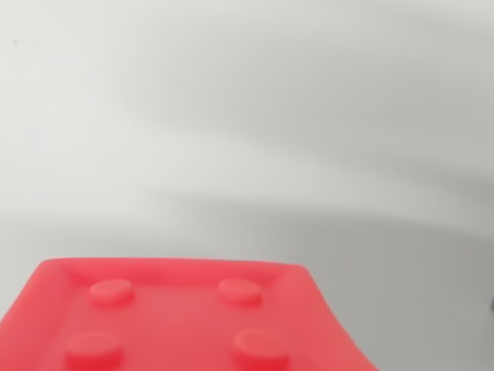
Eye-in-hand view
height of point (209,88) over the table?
0 mm

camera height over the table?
199 mm

